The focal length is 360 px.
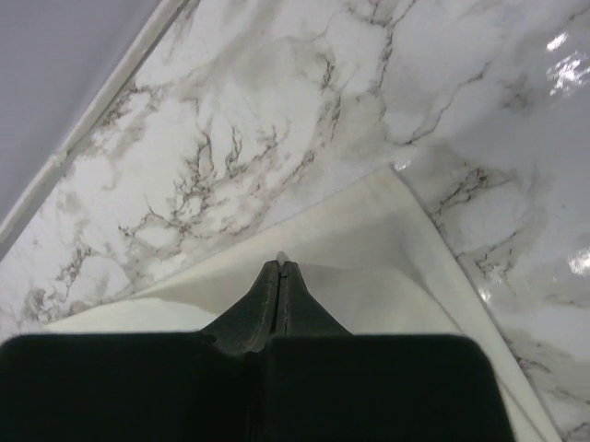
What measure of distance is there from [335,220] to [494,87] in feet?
0.36

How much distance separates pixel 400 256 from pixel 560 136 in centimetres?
9.8

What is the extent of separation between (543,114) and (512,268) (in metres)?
0.08

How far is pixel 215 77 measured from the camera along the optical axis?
24.1 centimetres

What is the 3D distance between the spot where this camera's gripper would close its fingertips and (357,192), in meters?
0.09

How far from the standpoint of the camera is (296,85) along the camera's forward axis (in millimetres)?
216

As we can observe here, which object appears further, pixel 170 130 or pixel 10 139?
pixel 10 139

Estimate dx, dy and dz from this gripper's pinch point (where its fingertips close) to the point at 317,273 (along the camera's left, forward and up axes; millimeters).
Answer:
(-20, 97, -14)

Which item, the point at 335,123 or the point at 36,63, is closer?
the point at 335,123

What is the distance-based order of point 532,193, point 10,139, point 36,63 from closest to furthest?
point 532,193 → point 36,63 → point 10,139

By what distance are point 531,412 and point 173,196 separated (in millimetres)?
282

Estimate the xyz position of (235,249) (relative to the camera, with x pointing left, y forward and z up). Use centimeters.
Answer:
(4.7, 27.7, -2.0)

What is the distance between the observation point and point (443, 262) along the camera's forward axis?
0.20 meters

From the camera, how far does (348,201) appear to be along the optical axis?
0.727 ft

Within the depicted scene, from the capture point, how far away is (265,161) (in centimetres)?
24.2

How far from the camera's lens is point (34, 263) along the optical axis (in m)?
0.45

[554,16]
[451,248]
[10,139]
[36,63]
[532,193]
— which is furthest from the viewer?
[10,139]

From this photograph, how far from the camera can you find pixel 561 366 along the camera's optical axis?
19.1cm

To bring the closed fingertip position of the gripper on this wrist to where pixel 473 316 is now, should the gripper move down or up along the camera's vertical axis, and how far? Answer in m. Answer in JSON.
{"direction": "down", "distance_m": 0.033}

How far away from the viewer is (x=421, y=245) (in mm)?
207

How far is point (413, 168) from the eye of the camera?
198 millimetres

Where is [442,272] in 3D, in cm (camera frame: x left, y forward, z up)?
(-8.2, 20.5, -2.8)

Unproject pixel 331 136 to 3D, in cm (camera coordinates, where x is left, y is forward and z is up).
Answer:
(-2.0, 21.4, 5.1)

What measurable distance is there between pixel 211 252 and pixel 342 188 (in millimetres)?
127

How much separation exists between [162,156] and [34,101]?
0.359 feet

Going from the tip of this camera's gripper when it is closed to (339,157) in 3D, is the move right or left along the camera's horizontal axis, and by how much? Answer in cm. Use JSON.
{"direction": "right", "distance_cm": 3.1}

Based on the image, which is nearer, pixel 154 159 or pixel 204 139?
pixel 204 139
